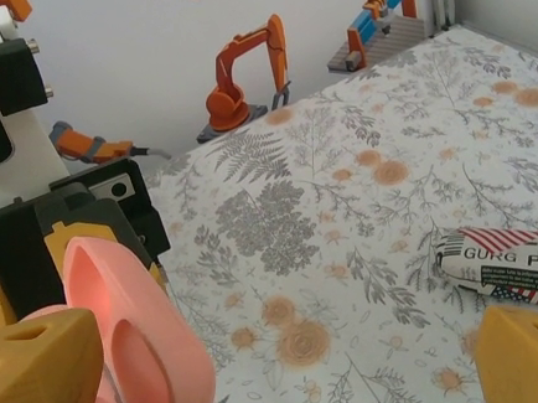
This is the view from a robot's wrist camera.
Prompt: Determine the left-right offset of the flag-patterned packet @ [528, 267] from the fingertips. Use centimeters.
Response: Roughly 18.5 centimeters right for the flag-patterned packet @ [528, 267].

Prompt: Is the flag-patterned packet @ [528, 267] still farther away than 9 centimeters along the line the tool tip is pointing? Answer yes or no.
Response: yes

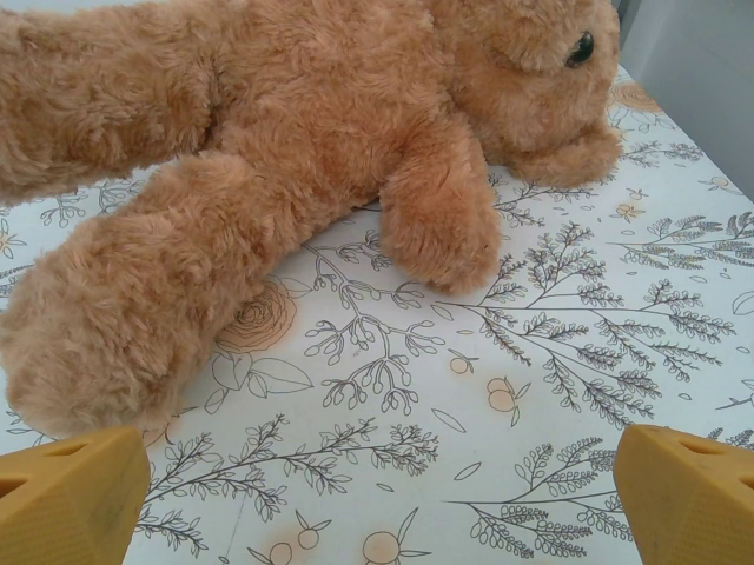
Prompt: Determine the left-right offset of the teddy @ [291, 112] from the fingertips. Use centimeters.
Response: Roughly 3.5 centimeters left for the teddy @ [291, 112].

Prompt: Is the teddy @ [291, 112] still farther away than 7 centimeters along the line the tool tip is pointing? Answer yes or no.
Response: yes

